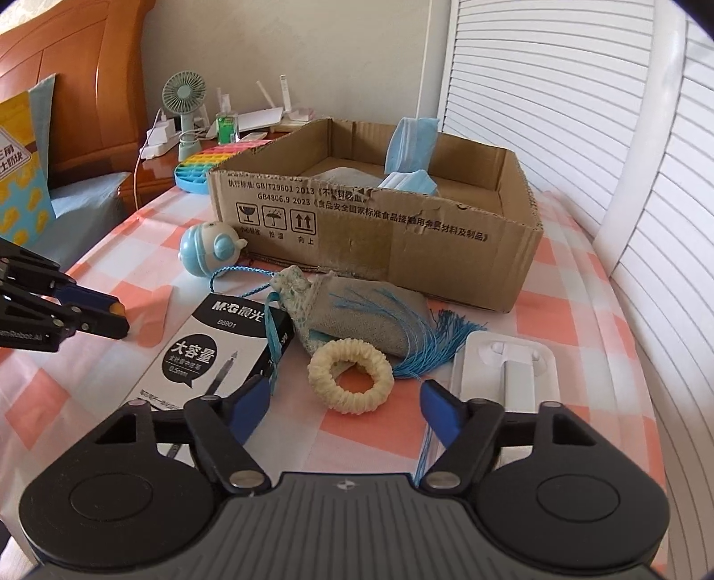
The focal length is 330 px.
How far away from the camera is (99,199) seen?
56.6 cm

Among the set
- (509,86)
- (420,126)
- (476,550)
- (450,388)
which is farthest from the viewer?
(509,86)

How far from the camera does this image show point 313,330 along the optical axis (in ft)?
0.639

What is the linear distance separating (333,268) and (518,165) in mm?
234

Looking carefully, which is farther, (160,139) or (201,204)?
(160,139)

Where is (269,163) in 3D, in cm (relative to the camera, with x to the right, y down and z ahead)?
(-7.8, -14.7, 31.6)

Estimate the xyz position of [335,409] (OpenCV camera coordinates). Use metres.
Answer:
(-0.005, 0.055, 0.172)

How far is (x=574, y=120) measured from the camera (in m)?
0.363

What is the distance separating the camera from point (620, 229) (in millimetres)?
288

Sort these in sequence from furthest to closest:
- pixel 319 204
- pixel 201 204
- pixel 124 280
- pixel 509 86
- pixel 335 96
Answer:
pixel 335 96 → pixel 509 86 → pixel 201 204 → pixel 124 280 → pixel 319 204

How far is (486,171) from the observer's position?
0.383m

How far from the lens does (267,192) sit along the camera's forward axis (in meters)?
0.230

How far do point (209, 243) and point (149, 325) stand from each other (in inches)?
3.08

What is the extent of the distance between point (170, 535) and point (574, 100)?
610 millimetres

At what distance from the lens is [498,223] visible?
0.615ft

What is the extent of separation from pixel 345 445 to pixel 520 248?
0.161m

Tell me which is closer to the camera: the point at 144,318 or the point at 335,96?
the point at 144,318

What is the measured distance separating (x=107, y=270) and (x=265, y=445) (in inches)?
9.72

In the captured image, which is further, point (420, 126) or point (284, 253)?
point (420, 126)

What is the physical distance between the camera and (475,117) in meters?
0.676

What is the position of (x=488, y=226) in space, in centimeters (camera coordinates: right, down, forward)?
(9.0, -5.0, 19.1)

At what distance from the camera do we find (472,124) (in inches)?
27.44

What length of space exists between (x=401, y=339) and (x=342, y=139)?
0.338 m
